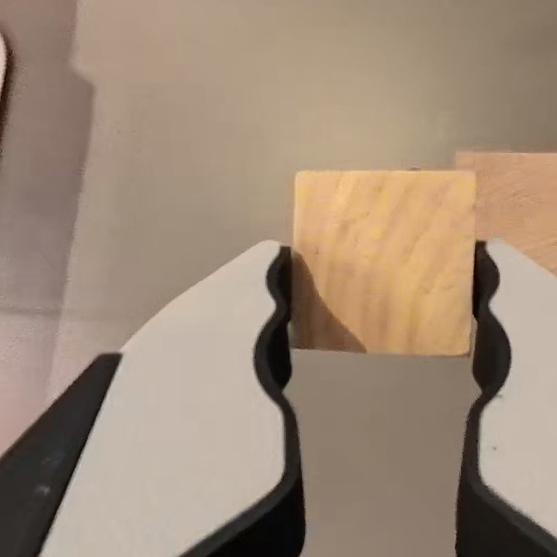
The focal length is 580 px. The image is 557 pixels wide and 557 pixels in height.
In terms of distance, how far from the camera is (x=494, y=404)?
78 mm

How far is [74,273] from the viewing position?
0.35 m

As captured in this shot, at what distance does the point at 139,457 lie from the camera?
0.260 feet

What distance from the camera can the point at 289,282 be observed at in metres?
0.12

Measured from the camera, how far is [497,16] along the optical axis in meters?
0.26

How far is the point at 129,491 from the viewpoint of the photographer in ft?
0.24

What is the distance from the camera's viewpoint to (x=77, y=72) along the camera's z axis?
1.195ft

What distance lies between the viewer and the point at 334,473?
0.28 metres
